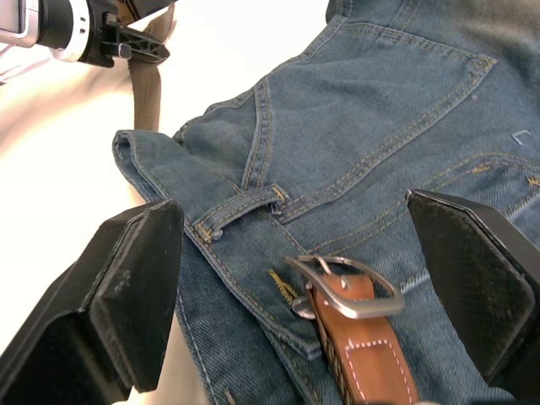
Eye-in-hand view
1. Tell me the distance from the viewpoint to the buckle at [345, 287]. (Unit: mm)
138 mm
2. Has point [409, 153] got more than 100 mm of space between it and the camera? (Y/N)
Y
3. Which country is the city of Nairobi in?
Nairobi is in Kenya.
4. So is point [214, 361] further from the camera than 240 mm, would you say? (Y/N)
N
5. Tell me the distance between the camera and point [116, 228]. (Unit: mm)
72 mm
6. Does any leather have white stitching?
Yes, the brown strap does.
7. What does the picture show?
Two black gripper fingers are near a pair of blue jeans with a brown belt on a white surface, with part of a black and silver device at the top left.
